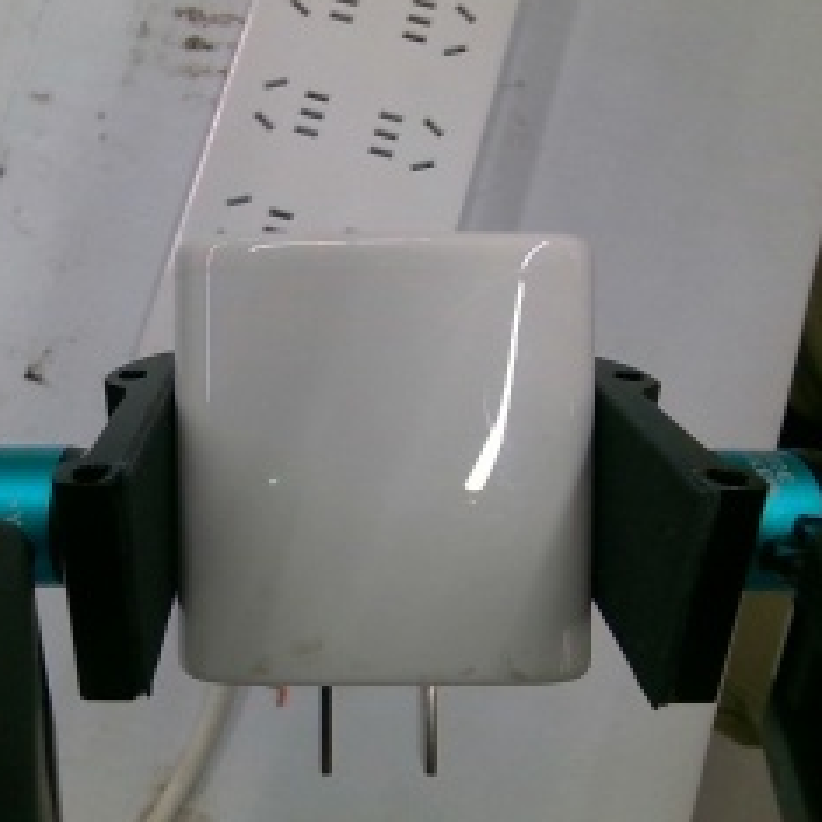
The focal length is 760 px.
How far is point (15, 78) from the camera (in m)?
0.28
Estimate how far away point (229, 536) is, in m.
0.09
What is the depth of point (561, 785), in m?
0.25
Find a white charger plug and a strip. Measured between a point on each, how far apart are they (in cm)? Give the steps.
White charger plug: at (386, 456), depth ≈ 9.1 cm
Strip: at (386, 89), depth ≈ 24.9 cm
Offset in the image plane ≈ 11.1 cm
Depth offset = 24.9 - 9.1 = 15.8 cm
Distance = √(offset in the image plane² + depth offset²) = √(11.1² + 15.8²) = 19.3 cm
